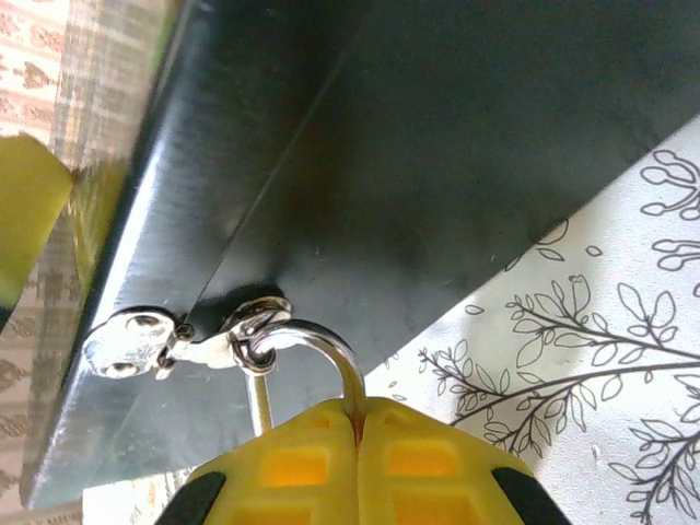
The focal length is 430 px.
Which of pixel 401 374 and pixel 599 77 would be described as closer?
pixel 599 77

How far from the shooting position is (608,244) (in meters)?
0.087

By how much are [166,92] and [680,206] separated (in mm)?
87

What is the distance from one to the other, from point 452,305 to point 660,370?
4.8cm

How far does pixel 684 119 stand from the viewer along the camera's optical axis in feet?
0.251

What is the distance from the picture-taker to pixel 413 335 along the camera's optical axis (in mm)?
124

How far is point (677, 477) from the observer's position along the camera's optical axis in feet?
0.244

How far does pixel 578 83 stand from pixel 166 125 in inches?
2.18

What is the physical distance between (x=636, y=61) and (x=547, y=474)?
8.1 cm

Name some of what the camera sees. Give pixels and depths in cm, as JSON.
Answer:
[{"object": "silver hasp", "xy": [142, 341], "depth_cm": 7.3}]

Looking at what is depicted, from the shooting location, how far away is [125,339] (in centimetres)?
7.2

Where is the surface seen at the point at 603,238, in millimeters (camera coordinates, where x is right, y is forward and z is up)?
(52, 88, 5)

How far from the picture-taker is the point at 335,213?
0.224 ft

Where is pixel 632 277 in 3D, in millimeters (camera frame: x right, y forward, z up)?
(55, 83, -3)

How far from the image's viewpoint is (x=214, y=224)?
0.061 metres

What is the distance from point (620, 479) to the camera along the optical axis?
81mm

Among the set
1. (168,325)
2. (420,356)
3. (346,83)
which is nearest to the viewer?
(346,83)

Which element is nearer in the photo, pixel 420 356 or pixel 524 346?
pixel 524 346
